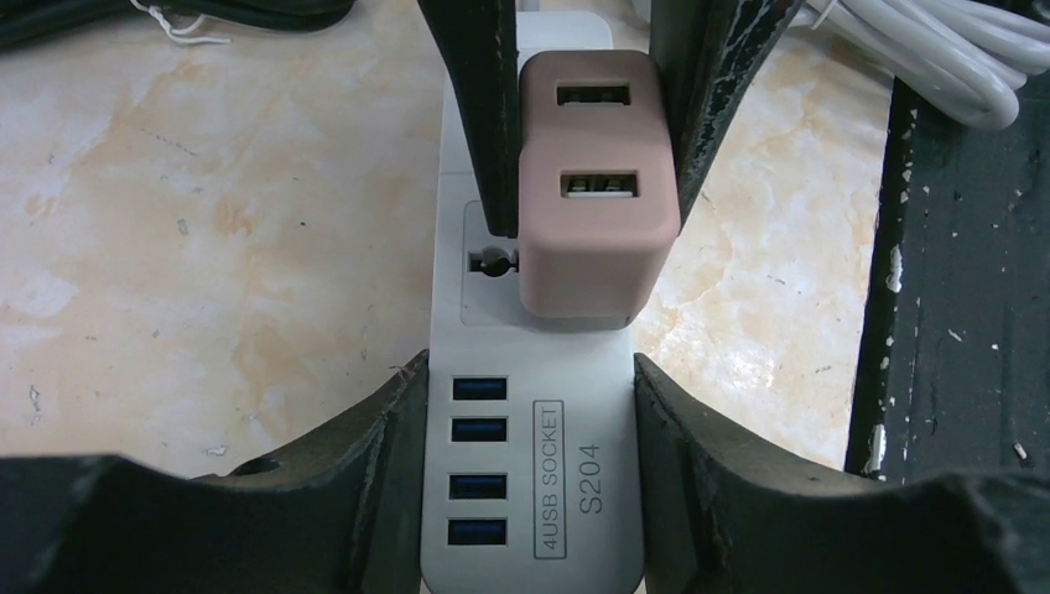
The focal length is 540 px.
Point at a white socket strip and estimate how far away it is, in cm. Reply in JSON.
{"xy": [562, 520], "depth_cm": 11.5}
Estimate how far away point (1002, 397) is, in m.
0.174
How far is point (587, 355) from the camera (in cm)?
12.6
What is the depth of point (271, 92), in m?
0.185
